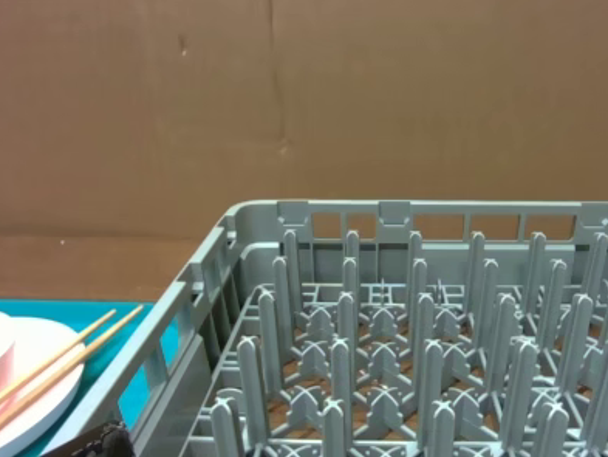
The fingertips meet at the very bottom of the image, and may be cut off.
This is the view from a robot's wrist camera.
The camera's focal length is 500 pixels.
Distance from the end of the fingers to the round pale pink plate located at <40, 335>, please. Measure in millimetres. 400
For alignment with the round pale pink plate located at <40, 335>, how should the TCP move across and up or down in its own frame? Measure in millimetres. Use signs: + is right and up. (-265, -144)
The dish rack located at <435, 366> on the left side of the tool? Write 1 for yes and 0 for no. 0
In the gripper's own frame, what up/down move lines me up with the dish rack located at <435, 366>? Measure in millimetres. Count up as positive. -102
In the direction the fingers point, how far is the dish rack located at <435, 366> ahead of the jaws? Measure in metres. 0.168
